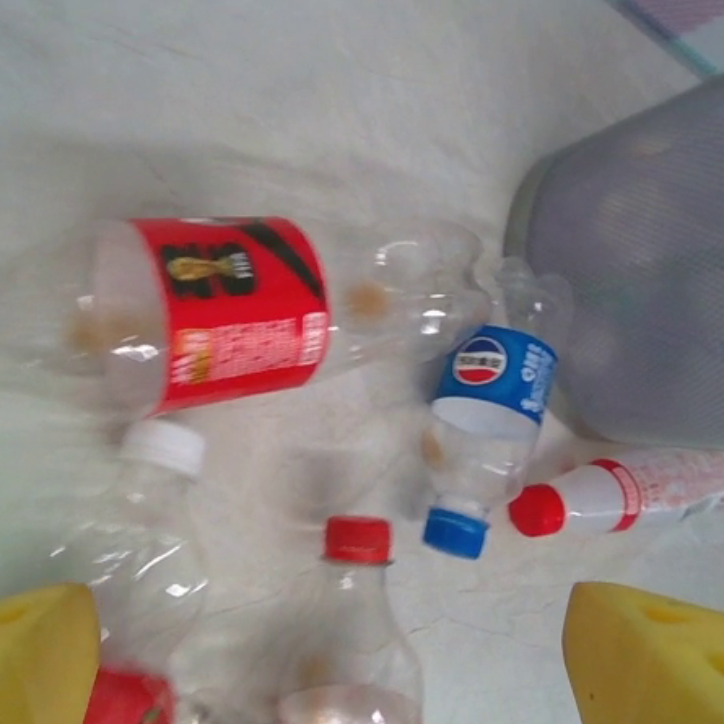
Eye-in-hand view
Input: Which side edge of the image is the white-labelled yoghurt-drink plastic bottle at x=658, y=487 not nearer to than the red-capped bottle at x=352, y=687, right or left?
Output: left
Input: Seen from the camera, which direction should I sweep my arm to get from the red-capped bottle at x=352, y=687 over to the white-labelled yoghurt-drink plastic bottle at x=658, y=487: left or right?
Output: right
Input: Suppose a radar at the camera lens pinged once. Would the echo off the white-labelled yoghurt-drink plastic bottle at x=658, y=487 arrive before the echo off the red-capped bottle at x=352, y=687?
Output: no
